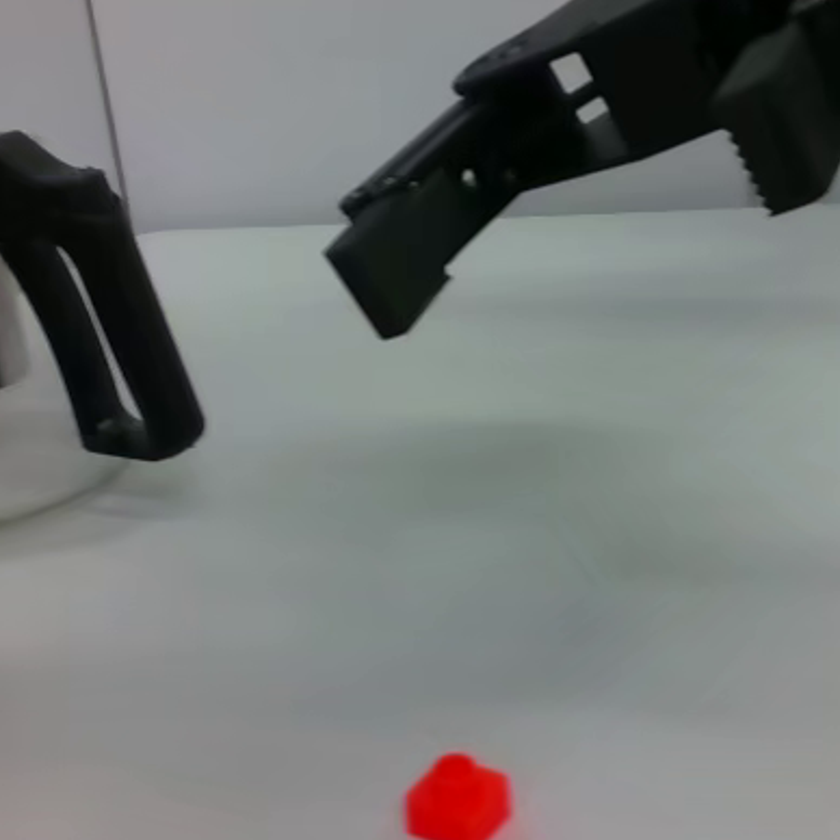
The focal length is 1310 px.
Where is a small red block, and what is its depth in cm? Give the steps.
Pixel: (457, 804)
Endpoints: (415, 784), (504, 828)
Apparent size = √((504 - 415)² + (828 - 784)²) = 99 px
Actual size ≈ 2.0 cm
Depth = focal length · actual size / apparent size = 1310 · 2.0 / 99 = 26.5 cm
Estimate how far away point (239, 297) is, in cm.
67.7
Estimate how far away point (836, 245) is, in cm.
64.8
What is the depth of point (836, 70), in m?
0.240
